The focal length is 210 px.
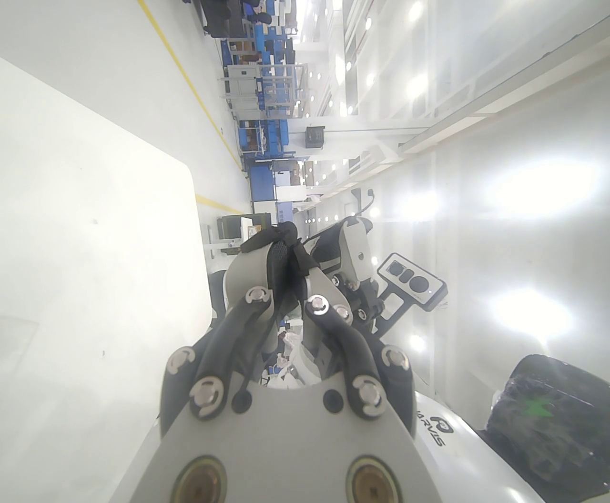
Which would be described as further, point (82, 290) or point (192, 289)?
point (192, 289)

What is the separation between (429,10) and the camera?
3.759m

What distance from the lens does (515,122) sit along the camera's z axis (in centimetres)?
314.3

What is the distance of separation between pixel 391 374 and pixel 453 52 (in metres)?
5.484

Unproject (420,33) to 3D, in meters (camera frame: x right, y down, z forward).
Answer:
(2.369, -4.056, 3.972)

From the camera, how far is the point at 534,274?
3.053 m

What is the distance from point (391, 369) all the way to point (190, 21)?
445.0 cm

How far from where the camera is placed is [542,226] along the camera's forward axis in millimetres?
2949

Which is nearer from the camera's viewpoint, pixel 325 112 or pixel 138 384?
pixel 138 384

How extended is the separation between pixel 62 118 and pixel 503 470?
2.846 feet

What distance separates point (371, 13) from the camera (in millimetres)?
4563

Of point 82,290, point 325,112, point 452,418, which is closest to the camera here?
point 82,290

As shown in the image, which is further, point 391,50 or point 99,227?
point 391,50

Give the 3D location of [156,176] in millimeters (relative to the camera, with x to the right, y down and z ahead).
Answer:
(-346, -186, 538)

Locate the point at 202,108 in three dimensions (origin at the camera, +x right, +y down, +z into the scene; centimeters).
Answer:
(-133.1, -207.0, 310.6)

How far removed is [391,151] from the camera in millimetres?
5293

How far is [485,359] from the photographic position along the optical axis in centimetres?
369.8

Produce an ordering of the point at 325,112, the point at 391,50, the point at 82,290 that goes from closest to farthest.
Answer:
the point at 82,290, the point at 391,50, the point at 325,112

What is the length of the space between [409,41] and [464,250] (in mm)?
4194

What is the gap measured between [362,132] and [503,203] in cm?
329.8

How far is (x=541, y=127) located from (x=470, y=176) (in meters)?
0.992

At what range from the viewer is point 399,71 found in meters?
4.515

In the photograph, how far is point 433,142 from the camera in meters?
4.417
